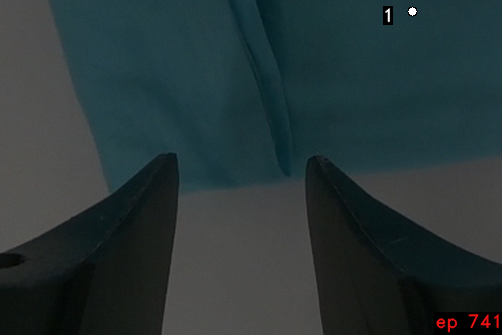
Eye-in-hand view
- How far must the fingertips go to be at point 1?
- 9.7 centimetres.
